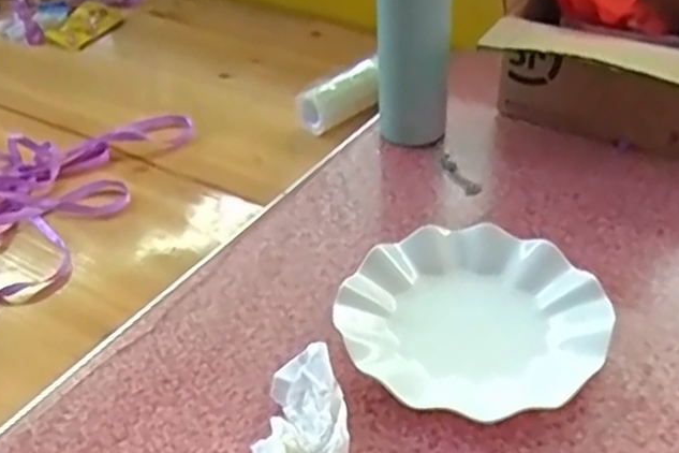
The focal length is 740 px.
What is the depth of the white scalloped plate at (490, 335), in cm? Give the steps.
Opposite edges: (331, 321), (615, 321)
Actual size: about 20.6 cm
Size in pixels = 615 - 331 = 284 px
Depth = focal length * actual size / size in pixels = 740 * 20.6 / 284 = 53.7 cm
